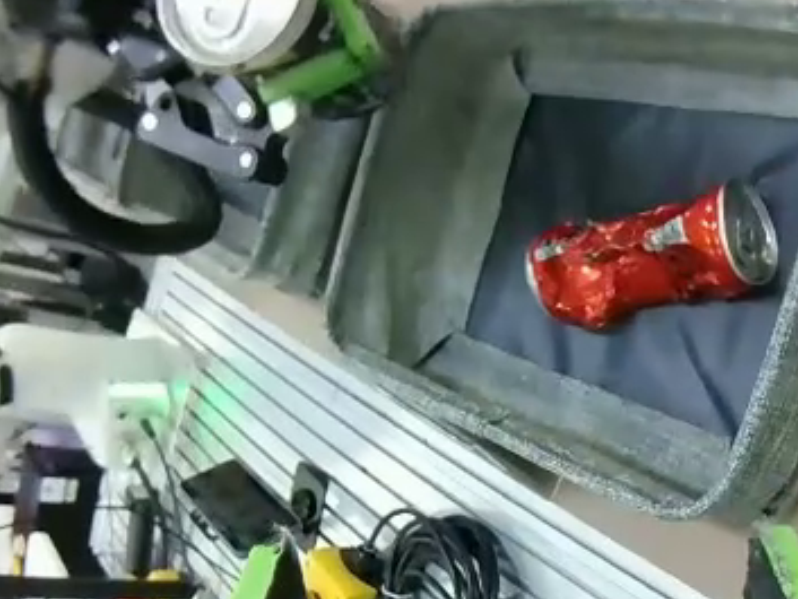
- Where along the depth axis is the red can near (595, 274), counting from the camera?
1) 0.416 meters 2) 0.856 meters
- 1)
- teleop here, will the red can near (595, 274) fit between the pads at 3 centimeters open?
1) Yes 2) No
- 2)
